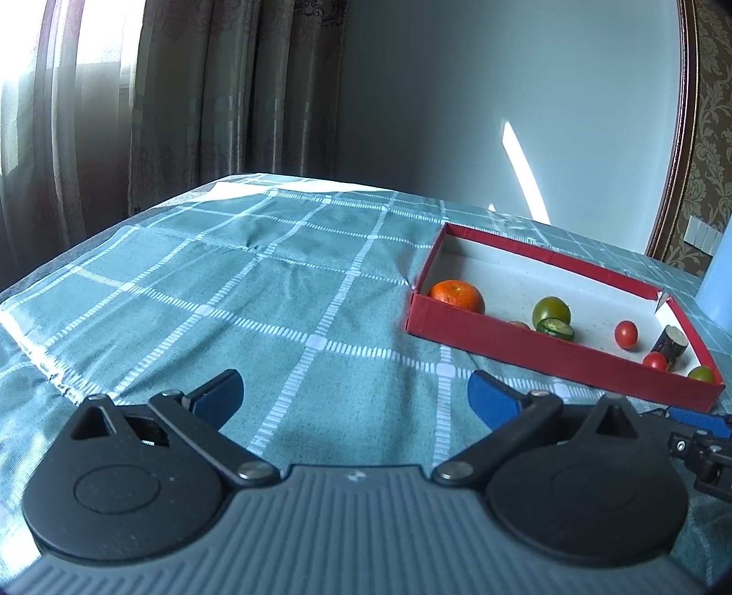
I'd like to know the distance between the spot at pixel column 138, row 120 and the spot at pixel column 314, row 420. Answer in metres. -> 0.751
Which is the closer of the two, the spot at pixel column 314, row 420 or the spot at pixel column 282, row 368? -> spot at pixel column 314, row 420
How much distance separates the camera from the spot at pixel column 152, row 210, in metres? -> 0.427
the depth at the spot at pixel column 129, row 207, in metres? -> 0.608
